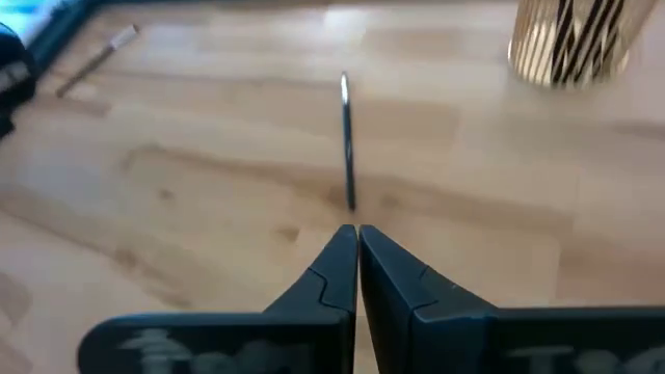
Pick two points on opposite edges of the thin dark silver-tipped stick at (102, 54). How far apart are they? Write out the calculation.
Real span: about 15.9 cm
Edges: (56, 93), (136, 26)
Apparent span = sqrt((136 - 56)^2 + (93 - 26)^2) = 104 px
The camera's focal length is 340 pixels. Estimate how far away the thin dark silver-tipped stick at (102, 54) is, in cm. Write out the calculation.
Distance from the camera = focal length * real span / apparent span = 340 * 15.9 / 104 = 52.0 cm
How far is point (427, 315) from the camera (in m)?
0.057
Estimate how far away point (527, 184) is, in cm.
20.9
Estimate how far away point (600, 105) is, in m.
0.210
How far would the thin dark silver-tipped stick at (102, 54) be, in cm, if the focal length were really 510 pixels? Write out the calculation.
Distance from the camera = focal length * real span / apparent span = 510 * 15.9 / 104 = 78.0 cm
